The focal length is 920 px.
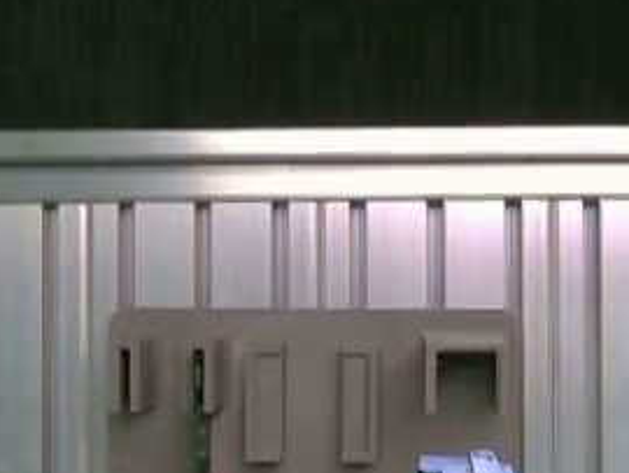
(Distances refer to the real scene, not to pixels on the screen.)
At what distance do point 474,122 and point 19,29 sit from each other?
25.24 inches

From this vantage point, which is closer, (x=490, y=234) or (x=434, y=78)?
(x=490, y=234)

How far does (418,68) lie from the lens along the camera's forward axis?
1266mm

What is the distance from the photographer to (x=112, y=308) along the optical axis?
48.5cm

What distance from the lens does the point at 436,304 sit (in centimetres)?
46.4

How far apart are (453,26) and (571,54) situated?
16.8 centimetres

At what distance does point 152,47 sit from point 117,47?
0.05 meters

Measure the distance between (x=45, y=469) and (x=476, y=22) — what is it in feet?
3.12

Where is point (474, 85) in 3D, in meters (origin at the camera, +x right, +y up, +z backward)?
(0.220, 0.207, -1.256)

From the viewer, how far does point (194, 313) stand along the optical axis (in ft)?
1.55

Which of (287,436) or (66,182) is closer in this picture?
(287,436)

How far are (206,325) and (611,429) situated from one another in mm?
212

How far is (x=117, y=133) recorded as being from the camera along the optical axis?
0.49m

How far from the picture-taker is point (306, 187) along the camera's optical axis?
475 mm

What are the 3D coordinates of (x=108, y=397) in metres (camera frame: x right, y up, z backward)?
(-0.103, -0.082, -0.482)

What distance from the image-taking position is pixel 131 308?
0.48 m

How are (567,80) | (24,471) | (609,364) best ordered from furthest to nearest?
(567,80)
(24,471)
(609,364)

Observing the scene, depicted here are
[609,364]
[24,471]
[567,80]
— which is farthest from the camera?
[567,80]

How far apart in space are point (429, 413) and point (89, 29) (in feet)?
3.34

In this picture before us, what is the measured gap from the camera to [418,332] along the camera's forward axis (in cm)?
45.5

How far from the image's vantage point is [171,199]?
485mm

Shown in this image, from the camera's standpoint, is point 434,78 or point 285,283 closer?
point 285,283

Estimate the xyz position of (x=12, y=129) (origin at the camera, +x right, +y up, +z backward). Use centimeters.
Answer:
(-41.1, 14.6, -133.6)
